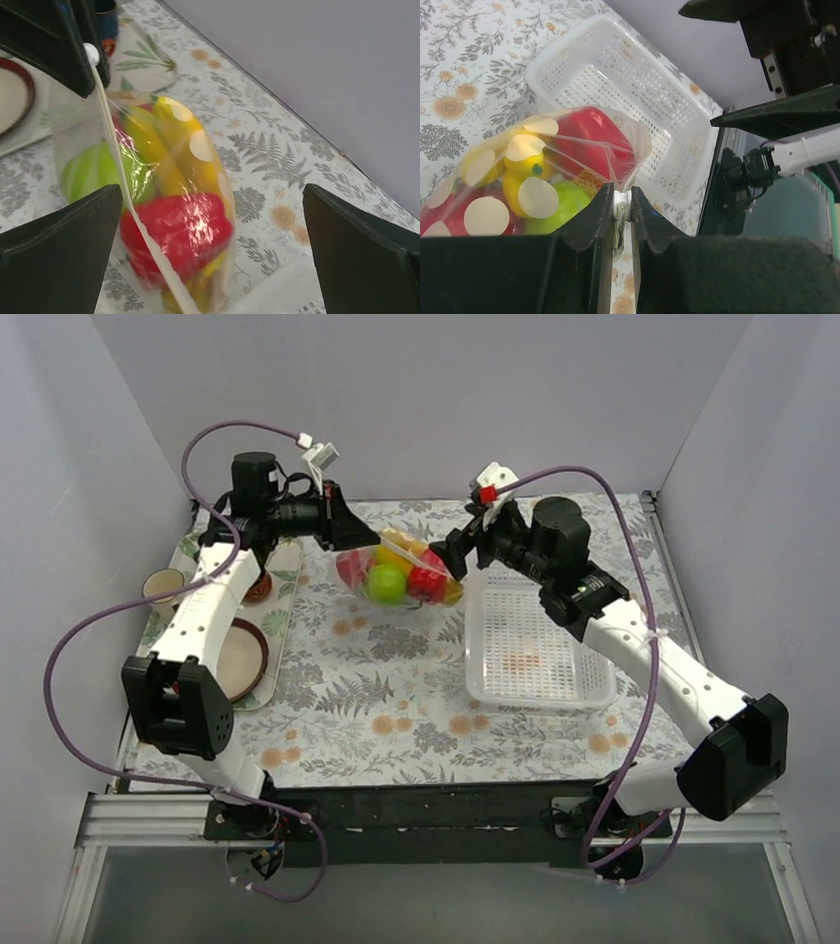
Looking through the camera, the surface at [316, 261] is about 130mm away.
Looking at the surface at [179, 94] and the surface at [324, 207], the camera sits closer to the surface at [324, 207].
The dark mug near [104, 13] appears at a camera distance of 602mm.
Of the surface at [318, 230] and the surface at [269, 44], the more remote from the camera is the surface at [269, 44].
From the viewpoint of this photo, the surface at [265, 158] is 571mm away.
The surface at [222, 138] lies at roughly 581mm from the camera.
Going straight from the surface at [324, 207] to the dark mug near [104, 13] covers 610mm.
